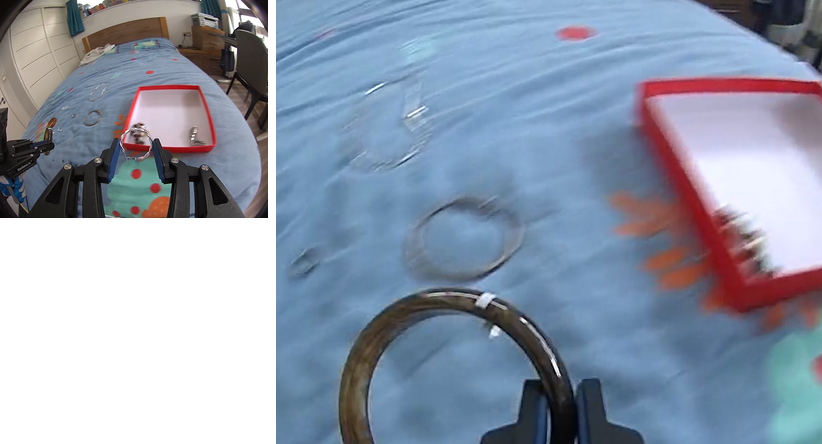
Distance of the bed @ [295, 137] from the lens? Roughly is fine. 38 centimetres
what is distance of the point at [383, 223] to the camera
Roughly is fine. 30 centimetres
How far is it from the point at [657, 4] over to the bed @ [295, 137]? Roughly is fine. 58 centimetres
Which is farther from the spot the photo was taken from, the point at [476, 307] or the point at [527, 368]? the point at [527, 368]
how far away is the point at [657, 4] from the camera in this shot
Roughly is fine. 66 centimetres
